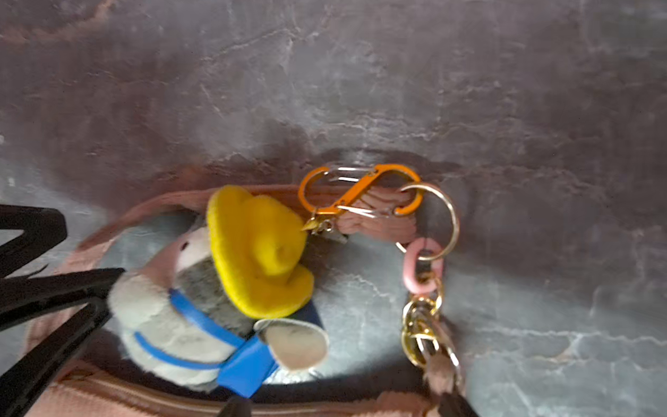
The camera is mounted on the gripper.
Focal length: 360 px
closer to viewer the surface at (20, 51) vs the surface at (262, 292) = the surface at (262, 292)
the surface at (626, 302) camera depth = 136 millimetres
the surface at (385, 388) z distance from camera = 166 millimetres
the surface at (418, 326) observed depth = 157 millimetres
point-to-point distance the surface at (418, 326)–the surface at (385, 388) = 33 millimetres
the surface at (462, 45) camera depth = 156 millimetres
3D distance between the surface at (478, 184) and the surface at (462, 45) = 56 millimetres
